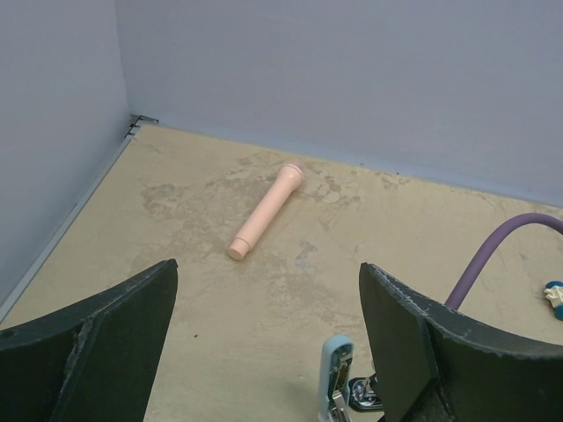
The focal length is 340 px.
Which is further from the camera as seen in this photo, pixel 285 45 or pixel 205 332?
pixel 285 45

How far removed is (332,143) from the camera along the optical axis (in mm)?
733

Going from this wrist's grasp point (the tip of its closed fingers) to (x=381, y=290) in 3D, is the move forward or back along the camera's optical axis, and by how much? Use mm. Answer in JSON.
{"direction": "back", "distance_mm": 33}

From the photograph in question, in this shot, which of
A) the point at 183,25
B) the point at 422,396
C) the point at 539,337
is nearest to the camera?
the point at 422,396

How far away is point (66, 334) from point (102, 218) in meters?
0.494

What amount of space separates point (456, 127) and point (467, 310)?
36.8 centimetres

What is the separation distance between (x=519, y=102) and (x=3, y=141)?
818 millimetres

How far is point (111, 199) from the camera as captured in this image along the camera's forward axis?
1.771 feet

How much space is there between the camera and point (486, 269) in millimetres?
589

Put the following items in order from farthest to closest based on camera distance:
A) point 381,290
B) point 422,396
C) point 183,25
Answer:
point 183,25 > point 381,290 > point 422,396

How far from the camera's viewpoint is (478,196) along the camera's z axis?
741 millimetres

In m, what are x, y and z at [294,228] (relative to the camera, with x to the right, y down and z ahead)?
(0.012, 0.024, 0.572)

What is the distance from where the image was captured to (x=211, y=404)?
0.366 meters

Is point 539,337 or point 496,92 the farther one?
point 496,92

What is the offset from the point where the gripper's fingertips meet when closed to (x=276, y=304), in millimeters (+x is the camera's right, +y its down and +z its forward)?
(-6, 99, 318)

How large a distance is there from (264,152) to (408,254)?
0.342 m

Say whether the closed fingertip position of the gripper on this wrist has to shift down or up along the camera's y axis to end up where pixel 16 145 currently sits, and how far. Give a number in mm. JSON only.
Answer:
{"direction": "up", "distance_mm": 109}

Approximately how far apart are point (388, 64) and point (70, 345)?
655mm

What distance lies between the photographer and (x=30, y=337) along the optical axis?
0.070m

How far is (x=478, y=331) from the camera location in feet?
0.256

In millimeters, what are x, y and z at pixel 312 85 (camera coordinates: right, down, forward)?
(49, -244, 650)

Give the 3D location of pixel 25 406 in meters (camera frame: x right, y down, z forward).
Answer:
(-0.047, 0.035, 0.061)

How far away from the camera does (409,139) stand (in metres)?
0.711

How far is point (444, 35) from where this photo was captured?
1.871ft

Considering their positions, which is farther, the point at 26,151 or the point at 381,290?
the point at 26,151

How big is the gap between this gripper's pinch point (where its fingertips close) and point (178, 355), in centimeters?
30.7

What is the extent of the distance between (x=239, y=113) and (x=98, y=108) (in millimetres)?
258
